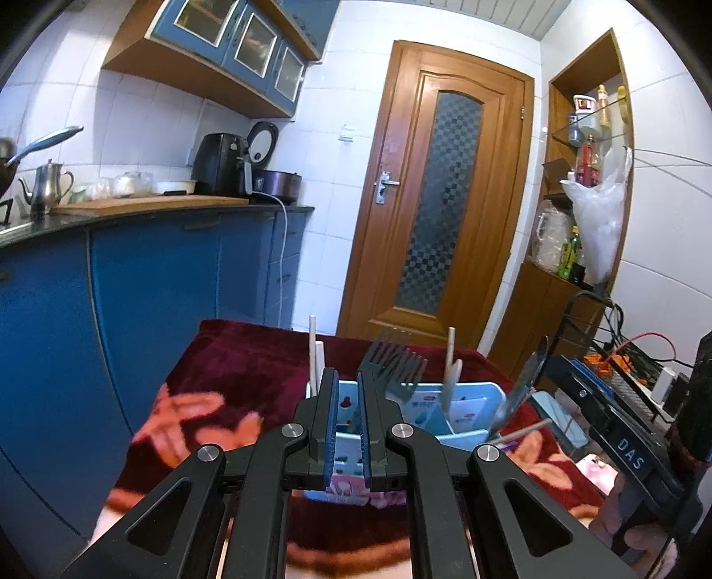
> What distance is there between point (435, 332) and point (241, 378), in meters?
1.36 m
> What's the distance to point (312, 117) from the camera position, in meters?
1.30 m
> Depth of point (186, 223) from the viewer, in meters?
0.61 m
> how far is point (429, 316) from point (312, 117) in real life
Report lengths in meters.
1.33 m
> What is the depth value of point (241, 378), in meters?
0.35 m
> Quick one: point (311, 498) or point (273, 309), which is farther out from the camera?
Point (273, 309)
